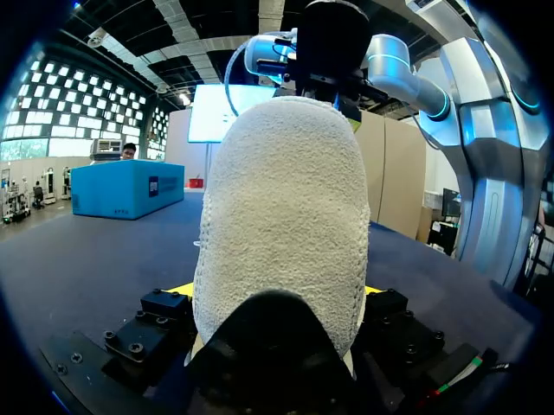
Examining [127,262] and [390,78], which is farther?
[390,78]

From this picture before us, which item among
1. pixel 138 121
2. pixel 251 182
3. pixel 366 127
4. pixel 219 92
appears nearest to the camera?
pixel 251 182

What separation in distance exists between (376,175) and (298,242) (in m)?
2.555

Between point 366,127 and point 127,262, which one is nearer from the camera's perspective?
point 127,262

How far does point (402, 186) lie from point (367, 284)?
2.723m

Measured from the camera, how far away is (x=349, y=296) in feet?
0.178

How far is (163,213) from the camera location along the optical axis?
43.4 cm

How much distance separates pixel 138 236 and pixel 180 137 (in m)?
2.347

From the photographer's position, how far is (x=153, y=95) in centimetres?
432.2

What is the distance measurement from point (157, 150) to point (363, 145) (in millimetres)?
6057

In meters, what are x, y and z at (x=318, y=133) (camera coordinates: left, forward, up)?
(-0.016, 0.064, 0.030)

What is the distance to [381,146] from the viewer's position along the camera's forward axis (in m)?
2.085

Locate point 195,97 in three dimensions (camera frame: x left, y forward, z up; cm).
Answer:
(80.2, 144.1, 114.6)

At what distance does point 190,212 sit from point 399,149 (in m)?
2.737

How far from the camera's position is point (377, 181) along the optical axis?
2.184 meters

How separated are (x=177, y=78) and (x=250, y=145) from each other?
6.382 meters

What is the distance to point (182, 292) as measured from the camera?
79 mm

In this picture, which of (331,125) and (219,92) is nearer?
(331,125)

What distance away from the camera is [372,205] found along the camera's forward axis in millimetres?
2252

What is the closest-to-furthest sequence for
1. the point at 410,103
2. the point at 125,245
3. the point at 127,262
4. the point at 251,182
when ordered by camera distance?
1. the point at 251,182
2. the point at 127,262
3. the point at 125,245
4. the point at 410,103

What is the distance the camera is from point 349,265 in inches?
2.20

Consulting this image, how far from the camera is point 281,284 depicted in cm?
5.3

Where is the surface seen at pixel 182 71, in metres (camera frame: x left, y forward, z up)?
(2.719, 3.630, 4.102)
